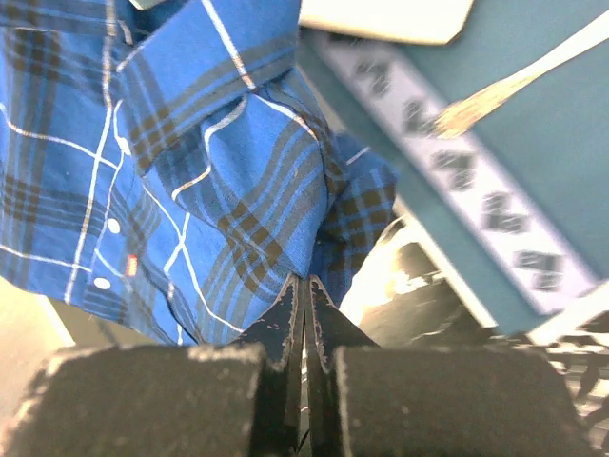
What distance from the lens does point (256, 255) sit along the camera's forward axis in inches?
6.80

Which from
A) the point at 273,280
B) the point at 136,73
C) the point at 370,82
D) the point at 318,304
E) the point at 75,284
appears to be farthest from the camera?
the point at 75,284

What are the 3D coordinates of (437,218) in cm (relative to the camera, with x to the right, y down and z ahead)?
(11.2, -1.2, 32.3)

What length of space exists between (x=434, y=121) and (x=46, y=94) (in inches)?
11.74

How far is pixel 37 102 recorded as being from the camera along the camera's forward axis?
26.1 cm

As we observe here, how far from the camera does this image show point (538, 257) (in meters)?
0.301

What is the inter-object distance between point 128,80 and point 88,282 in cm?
24.0

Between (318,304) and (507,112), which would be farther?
(507,112)

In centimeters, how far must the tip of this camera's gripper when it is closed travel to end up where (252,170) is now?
5.9

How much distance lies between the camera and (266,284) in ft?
0.558

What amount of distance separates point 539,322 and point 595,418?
0.284 feet

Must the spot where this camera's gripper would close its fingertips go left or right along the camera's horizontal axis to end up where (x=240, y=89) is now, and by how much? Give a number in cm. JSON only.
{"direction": "left", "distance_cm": 3.0}

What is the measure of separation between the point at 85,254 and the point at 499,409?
0.384m

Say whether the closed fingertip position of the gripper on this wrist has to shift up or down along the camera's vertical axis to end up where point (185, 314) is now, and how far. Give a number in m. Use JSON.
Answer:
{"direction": "down", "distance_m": 0.036}

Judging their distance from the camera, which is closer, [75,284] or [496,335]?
[496,335]

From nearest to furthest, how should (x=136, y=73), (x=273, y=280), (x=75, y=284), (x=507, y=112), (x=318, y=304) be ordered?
(x=318, y=304), (x=273, y=280), (x=136, y=73), (x=507, y=112), (x=75, y=284)

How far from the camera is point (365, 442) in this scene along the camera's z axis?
29mm

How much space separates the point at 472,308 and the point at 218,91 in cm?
27.0

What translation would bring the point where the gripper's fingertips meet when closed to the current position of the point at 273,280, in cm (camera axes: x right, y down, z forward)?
(-1.4, 0.2, 1.6)

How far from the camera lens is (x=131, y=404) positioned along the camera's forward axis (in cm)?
3.1

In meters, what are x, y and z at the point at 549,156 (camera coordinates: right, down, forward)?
(0.191, -0.060, 0.291)

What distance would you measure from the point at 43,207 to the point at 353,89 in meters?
0.286

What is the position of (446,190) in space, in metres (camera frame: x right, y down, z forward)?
(0.119, -0.036, 0.319)

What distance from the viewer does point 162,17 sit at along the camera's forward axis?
0.200 meters

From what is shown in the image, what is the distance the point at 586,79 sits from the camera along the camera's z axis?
27.9cm

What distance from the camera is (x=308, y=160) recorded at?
15.4cm

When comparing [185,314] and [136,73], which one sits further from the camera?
[185,314]
